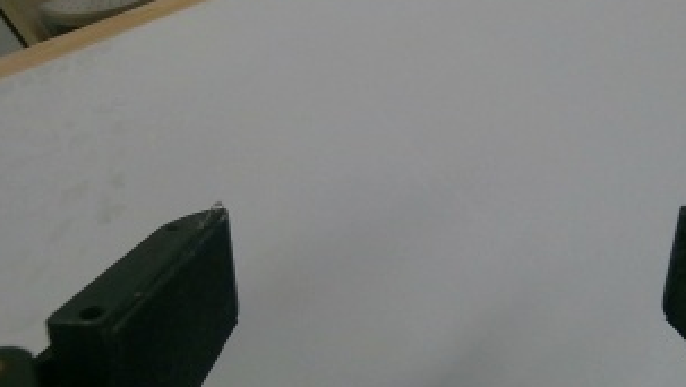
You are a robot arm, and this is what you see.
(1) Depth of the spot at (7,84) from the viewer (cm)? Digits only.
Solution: 34.7
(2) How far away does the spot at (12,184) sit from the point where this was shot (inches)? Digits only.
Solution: 10.7
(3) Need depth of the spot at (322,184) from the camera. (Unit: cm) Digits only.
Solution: 23.0
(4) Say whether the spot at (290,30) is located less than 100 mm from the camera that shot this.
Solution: no
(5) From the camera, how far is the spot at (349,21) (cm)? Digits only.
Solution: 33.2
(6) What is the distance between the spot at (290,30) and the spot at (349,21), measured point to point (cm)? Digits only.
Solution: 4.0
